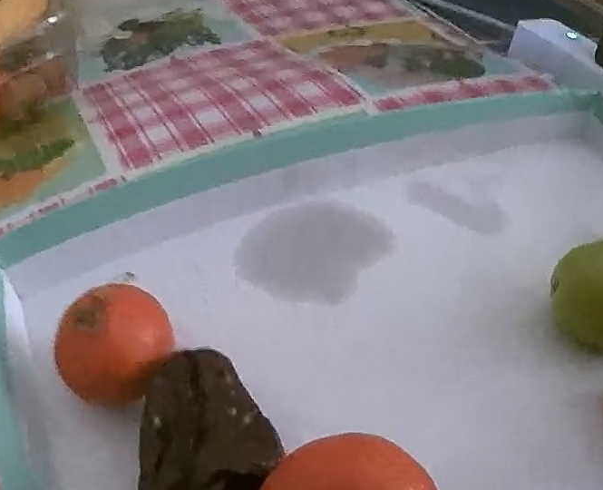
Query: How do the spot at pixel <490, 308> and the spot at pixel <72, 473> compare, which is closer to the camera?
Result: spot at pixel <72, 473>
Query: What depth would a depth sensor at the camera report for the spot at pixel <192, 431> (millimeters)? Digits only.
Result: 122
Query: I'm wondering how far the spot at pixel <192, 431> is from the spot at pixel <113, 119>. Answer in millimeters. Digits only.
Result: 197
Query: Which is closer to where the photo was taken from, the spot at pixel <323, 269> or the spot at pixel <87, 3>?
Result: spot at pixel <323, 269>
Query: Check whether the distance from the camera to the spot at pixel <113, 119> exceeds 600 mm. Reply YES or NO.
Result: NO
Query: distance from camera to the spot at pixel <447, 88> (millimeters)? Digits only.
Result: 290
Query: Next, the distance between the spot at pixel <323, 269> and the spot at pixel <490, 308>. Answer in millimeters. Digits only.
Result: 60
Query: distance from the spot at pixel <87, 3> to the spot at pixel <72, 473> (millimeters)? Digits only.
Result: 379
